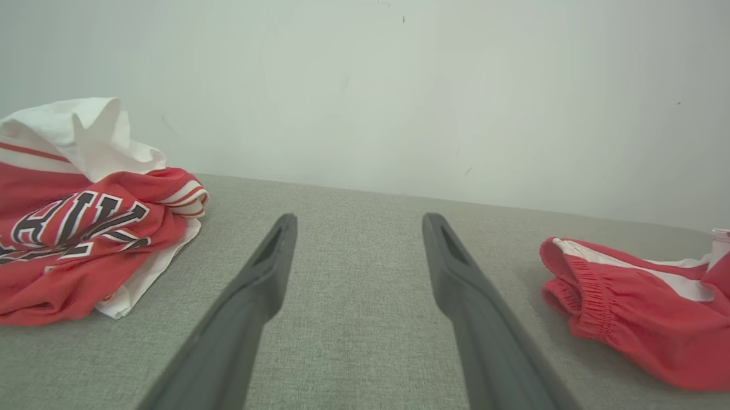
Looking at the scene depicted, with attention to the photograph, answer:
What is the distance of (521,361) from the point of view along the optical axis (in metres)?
0.061

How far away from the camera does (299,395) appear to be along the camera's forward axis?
7.32 inches

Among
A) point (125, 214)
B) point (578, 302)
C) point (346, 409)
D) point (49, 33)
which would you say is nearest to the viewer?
point (346, 409)

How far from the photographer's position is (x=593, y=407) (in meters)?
0.205

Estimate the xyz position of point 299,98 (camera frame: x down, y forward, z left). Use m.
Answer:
(-0.192, 0.563, 0.117)

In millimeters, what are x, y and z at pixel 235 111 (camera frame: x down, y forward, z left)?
(-172, 565, 235)

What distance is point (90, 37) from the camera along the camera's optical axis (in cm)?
49.9

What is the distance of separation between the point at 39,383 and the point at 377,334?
216 mm

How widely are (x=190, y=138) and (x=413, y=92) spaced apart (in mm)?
424

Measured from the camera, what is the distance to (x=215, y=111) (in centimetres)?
56.4

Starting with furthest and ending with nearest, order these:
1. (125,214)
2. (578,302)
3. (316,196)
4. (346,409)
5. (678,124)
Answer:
(678,124) → (316,196) → (578,302) → (125,214) → (346,409)

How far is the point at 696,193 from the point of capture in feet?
2.249

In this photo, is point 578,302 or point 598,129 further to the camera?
point 598,129

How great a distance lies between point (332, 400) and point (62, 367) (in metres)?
0.171

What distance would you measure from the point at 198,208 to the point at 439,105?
0.450 meters

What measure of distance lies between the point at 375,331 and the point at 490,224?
0.254 m

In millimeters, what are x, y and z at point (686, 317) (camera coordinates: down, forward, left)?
(82, 218, -234)

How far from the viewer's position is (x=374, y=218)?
38.0 centimetres

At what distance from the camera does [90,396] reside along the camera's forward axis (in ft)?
0.547

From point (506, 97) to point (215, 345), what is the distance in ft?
2.094

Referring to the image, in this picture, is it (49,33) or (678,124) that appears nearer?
(49,33)

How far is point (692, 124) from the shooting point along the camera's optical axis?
62.0 cm

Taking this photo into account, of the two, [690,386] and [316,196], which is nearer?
[690,386]
